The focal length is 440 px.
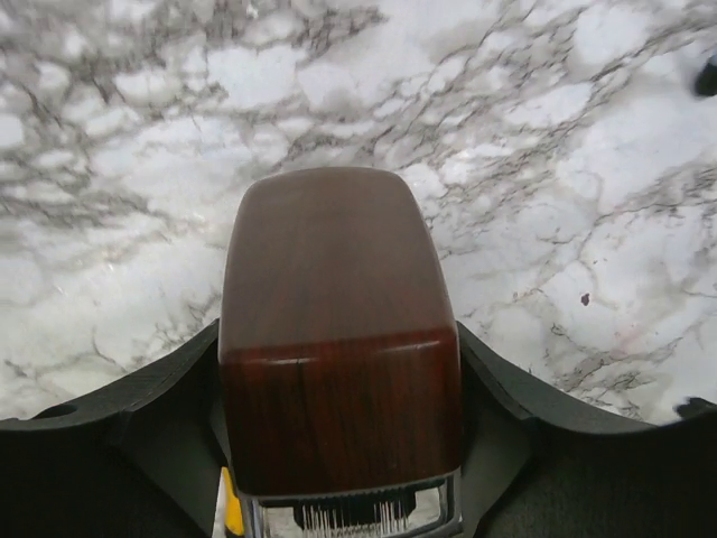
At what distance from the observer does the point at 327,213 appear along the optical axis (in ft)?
0.506

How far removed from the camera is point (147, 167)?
0.285 meters

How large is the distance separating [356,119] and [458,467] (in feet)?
0.827

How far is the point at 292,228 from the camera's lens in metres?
0.145

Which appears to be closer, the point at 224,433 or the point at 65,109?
the point at 224,433

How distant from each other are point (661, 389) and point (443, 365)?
0.354 metres

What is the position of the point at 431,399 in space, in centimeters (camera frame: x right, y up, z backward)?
(1.7, -3.0, -10.5)

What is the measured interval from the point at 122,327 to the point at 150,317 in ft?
0.062

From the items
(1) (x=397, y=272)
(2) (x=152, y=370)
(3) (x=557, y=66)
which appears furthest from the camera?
(3) (x=557, y=66)

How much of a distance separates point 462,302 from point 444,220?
6.2 centimetres

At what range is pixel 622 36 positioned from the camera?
0.334 metres

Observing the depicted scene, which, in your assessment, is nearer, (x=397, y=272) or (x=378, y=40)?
(x=397, y=272)

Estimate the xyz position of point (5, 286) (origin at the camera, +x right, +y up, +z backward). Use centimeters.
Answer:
(-22.7, -0.8, -27.6)

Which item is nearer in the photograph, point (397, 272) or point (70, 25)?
point (397, 272)

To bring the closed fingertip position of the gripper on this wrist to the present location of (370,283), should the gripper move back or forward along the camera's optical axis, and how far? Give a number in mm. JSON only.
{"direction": "back", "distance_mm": 31}

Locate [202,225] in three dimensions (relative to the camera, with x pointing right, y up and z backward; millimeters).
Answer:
(-107, 32, -293)

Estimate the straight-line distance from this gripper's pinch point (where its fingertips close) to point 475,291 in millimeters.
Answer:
202

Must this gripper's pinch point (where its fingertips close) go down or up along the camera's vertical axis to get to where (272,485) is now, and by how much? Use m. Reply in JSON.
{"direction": "down", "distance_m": 0.032}

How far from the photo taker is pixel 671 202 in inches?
13.85

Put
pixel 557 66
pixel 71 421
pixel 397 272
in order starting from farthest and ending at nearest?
1. pixel 557 66
2. pixel 397 272
3. pixel 71 421

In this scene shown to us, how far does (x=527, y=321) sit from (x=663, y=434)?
0.313 m

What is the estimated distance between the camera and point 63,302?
0.926 ft

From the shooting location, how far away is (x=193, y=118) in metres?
0.287

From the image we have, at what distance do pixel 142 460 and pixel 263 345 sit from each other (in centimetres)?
3.5

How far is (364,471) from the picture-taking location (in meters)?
0.106

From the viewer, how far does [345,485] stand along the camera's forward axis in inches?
4.19

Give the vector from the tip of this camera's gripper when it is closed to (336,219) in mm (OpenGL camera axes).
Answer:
(-2, 38, -2)
